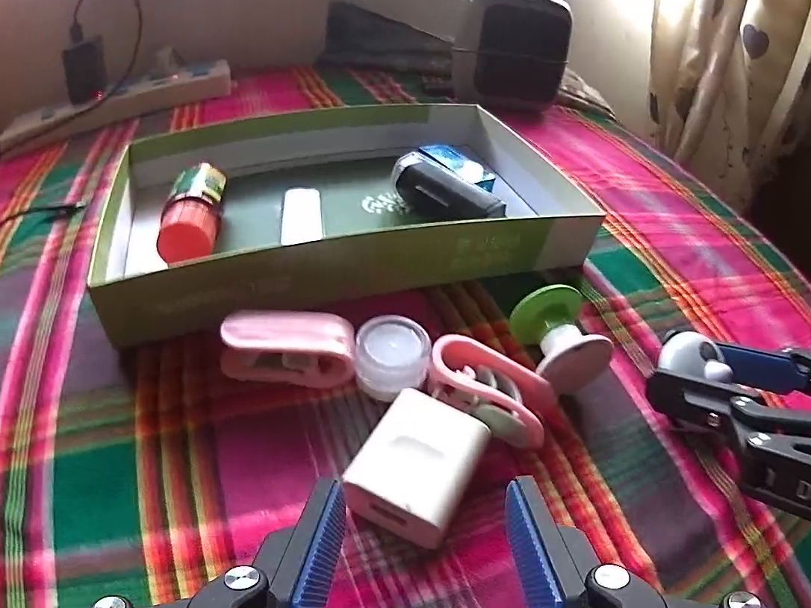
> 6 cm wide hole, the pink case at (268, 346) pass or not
Yes.
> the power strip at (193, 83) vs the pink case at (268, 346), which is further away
power strip
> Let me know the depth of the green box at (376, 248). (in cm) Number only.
18
